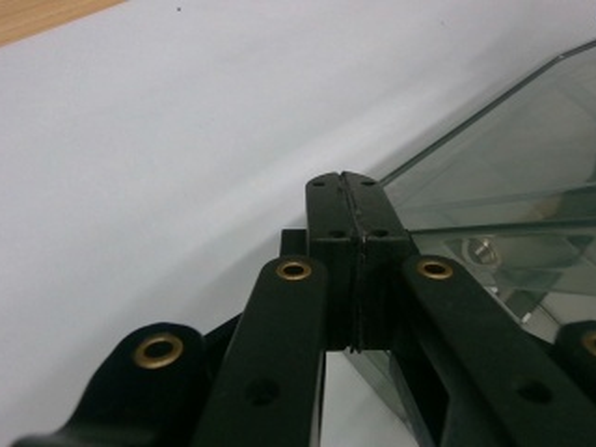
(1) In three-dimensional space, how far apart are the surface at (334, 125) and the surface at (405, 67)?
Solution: Approx. 79 millimeters
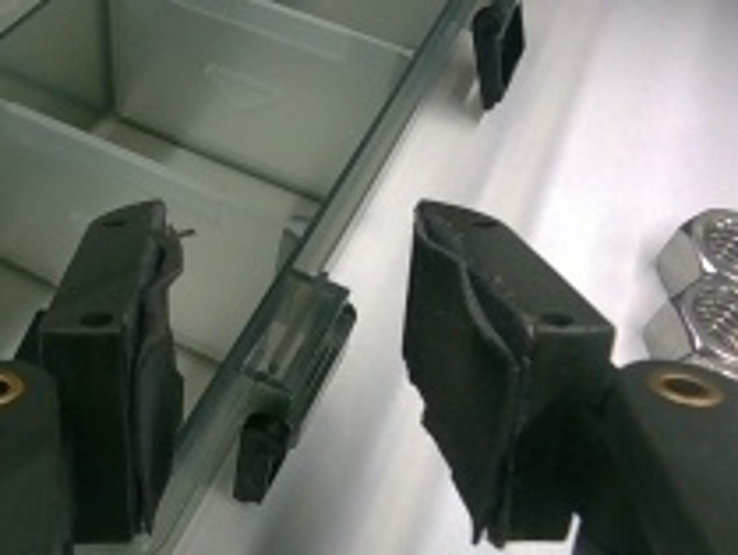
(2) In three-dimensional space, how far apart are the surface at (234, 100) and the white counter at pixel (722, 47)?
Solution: Approx. 165 millimeters
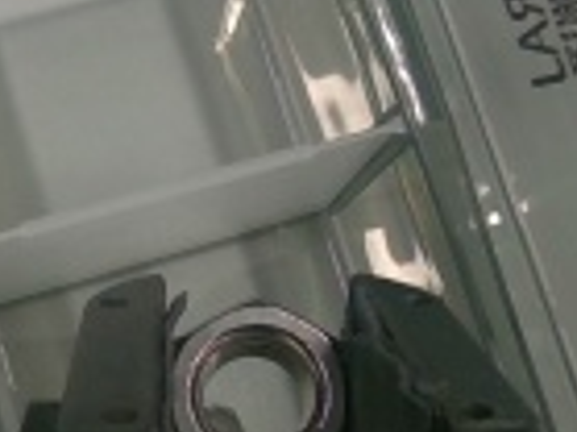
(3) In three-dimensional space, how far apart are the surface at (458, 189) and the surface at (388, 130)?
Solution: Approx. 13 millimeters
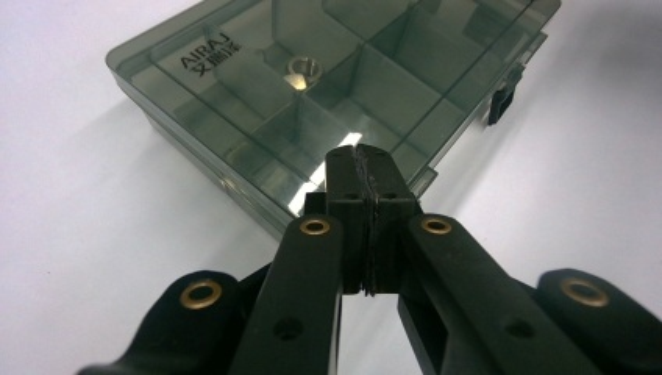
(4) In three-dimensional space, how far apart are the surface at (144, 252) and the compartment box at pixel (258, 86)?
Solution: Approx. 92 millimeters
